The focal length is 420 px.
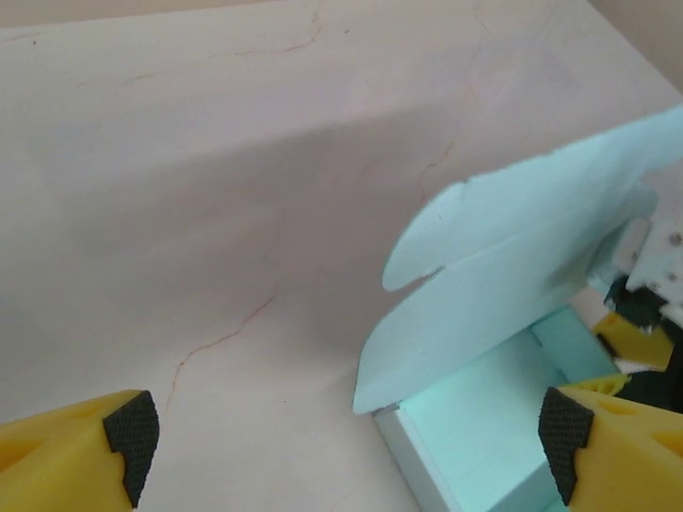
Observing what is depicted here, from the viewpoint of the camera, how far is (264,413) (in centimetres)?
24.3

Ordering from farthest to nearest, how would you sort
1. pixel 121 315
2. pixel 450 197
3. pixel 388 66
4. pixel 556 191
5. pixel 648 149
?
pixel 388 66, pixel 121 315, pixel 648 149, pixel 556 191, pixel 450 197

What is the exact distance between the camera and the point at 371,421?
257mm

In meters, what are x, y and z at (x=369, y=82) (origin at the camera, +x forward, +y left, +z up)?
(0.398, -0.026, 0.164)

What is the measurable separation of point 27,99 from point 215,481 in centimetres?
28.5

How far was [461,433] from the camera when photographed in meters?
0.268

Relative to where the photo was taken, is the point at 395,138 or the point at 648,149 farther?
the point at 395,138

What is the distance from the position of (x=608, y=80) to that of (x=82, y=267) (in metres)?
0.609

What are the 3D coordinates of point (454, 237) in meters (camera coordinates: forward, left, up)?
(0.148, -0.039, 0.006)

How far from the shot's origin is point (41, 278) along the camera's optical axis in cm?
24.2

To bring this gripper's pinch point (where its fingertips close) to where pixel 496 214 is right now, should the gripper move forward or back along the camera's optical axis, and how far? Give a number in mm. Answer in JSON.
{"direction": "forward", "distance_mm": 61}

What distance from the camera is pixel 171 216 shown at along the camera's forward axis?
0.282m

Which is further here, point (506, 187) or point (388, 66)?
point (388, 66)

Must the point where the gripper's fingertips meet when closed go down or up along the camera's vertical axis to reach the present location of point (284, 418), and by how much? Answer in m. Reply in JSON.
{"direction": "down", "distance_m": 0.061}

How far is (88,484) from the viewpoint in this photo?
71 millimetres

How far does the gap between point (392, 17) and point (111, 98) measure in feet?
1.001

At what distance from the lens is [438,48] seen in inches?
17.85

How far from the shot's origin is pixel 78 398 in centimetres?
22.1

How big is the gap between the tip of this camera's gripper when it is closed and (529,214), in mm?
118

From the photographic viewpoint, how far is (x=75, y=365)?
0.227m

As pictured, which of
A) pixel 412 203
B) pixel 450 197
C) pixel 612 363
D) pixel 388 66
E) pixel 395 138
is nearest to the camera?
pixel 450 197

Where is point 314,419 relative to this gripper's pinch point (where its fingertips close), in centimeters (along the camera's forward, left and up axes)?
(15.5, 1.8, -6.3)

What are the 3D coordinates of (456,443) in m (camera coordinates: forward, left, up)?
(0.264, -0.072, -0.119)

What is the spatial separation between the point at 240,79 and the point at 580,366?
346 mm

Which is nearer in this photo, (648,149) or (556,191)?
(556,191)

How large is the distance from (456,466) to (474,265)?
0.154 meters

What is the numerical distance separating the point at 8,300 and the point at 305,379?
17.5cm
